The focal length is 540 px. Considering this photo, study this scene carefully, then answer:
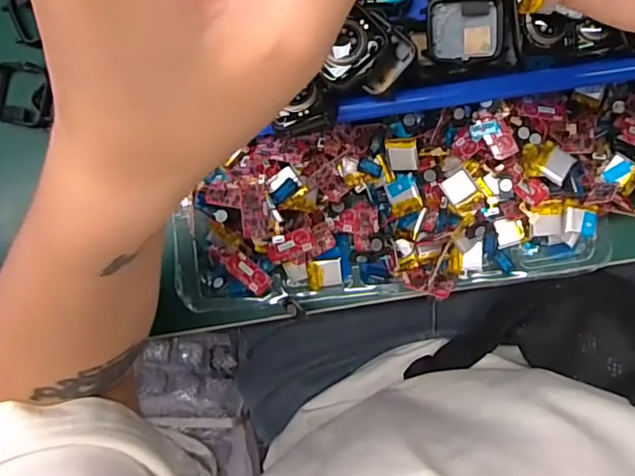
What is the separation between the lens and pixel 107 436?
0.268m

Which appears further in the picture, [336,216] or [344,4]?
[336,216]

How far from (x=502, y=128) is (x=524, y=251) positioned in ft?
0.267

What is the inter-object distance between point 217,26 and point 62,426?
22.0cm

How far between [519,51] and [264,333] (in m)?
0.394

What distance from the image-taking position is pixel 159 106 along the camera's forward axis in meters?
0.127

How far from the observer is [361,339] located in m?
0.518

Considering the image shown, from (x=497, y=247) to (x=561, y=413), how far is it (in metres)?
0.102

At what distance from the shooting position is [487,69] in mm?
296

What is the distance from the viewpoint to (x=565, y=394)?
1.028ft

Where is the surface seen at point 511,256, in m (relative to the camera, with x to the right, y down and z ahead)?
(0.118, 0.011, 0.312)

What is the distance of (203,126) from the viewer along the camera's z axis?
5.27 inches

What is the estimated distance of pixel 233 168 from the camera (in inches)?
13.10

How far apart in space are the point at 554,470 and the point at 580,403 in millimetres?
56

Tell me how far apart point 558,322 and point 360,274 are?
7.27 inches

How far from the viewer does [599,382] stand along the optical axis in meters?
0.395

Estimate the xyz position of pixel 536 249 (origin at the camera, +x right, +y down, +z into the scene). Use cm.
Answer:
(13.7, 0.7, 31.8)

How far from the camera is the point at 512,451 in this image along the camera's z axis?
0.285m

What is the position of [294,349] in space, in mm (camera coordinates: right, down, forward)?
(-20, 110, 547)

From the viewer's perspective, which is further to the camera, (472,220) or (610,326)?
(610,326)

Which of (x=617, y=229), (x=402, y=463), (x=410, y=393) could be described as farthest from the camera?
(x=410, y=393)

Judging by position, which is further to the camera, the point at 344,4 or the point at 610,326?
the point at 610,326

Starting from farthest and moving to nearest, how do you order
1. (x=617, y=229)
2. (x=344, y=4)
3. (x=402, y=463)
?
(x=617, y=229)
(x=402, y=463)
(x=344, y=4)
